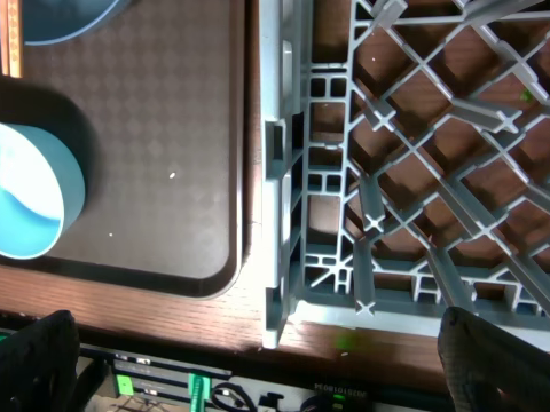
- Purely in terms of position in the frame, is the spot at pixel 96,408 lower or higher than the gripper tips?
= Lower.
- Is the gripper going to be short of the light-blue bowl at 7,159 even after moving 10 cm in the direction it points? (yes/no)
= Yes.
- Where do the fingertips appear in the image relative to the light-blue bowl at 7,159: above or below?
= Below.
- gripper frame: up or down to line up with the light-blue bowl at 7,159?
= Down.
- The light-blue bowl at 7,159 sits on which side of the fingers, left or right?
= left
